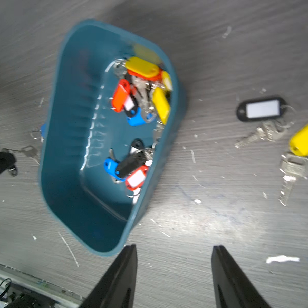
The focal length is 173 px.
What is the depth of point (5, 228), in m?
0.47
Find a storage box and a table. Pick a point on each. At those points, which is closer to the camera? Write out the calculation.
Storage box: at (67, 139), depth ≈ 25.6 cm
Table: at (286, 40), depth ≈ 17.2 cm
Compare the depths: 17.2 < 25.6
Closer: table
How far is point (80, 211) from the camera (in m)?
0.27
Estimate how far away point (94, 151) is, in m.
0.29
